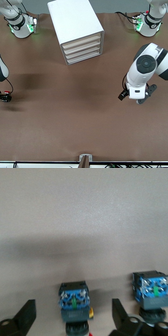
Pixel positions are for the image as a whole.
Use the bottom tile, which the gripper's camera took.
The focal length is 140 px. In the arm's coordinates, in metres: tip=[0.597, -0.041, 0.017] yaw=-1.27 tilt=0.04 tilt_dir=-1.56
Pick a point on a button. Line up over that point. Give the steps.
Button: pixel (74, 306)
Going straight down, the gripper lands at: (73, 301)
Error right in the picture ≈ 0.002 m
Error up in the picture ≈ -0.002 m
Picture right, in the arm's axes = (cos(yaw), sin(yaw)) = (cos(-1.27), sin(-1.27)) = (0.296, -0.955)
Picture up, in the arm's axes = (-sin(yaw), cos(yaw)) = (0.955, 0.296)
Move = error right · picture right + error up · picture up = 0.002 · (0.296, -0.955) + (-0.002) · (0.955, 0.296) = (-0.001, -0.003) m
Target = tip + move = (0.597, -0.041) + (-0.001, -0.003) = (0.596, -0.044) m
Distance to move = √((-0.001)² + (-0.003)²) = 0.003 m
Lined up to begin with (within 0.02 m)? 0.003 < 0.02, so yes
